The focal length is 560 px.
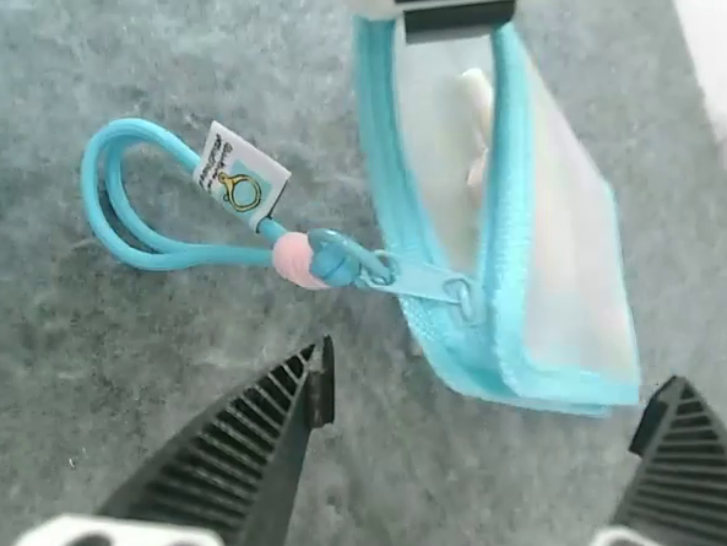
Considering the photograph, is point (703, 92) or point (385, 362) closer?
point (385, 362)

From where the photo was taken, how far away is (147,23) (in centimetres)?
22.9

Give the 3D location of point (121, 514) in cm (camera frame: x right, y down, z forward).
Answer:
(-3.3, 3.3, 7.7)

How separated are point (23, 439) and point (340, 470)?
11.9 cm

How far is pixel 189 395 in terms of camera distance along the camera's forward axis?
0.214 metres

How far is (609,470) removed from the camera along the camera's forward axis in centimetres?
31.1

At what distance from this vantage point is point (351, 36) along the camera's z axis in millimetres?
279

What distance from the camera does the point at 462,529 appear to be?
10.30 inches

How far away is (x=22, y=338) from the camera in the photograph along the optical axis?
191mm

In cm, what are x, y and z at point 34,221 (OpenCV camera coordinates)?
(-11.7, -1.8, 19.7)

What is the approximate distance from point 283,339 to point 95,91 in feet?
0.401

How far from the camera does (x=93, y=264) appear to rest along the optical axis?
0.204 m

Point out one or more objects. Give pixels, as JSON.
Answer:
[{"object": "pouch", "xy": [560, 281]}, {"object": "white tag", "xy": [235, 176]}]

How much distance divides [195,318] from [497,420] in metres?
0.156

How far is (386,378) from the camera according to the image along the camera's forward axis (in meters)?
0.255

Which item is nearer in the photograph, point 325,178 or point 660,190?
point 325,178

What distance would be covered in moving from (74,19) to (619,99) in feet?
1.069
